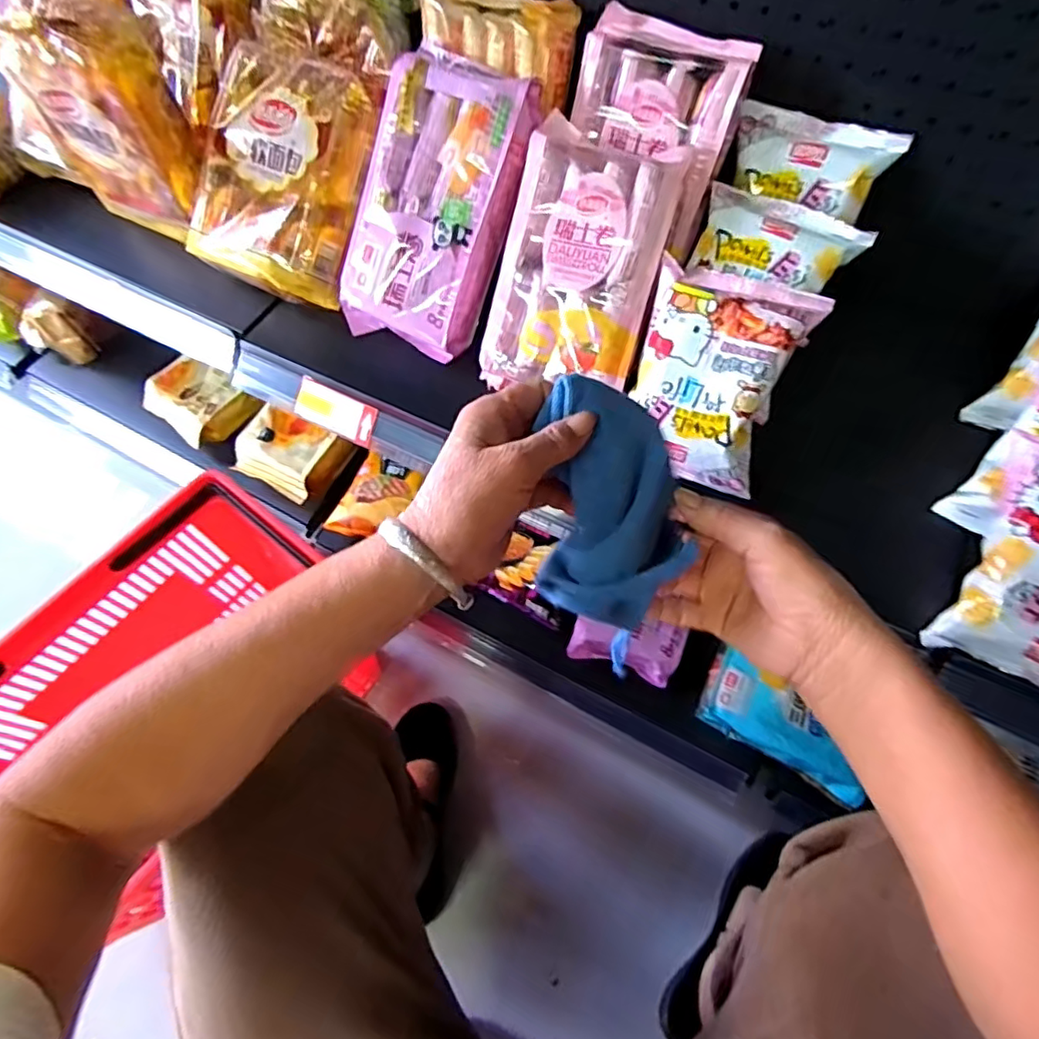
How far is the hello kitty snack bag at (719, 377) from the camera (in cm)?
49.1
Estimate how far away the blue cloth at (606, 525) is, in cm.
36.5
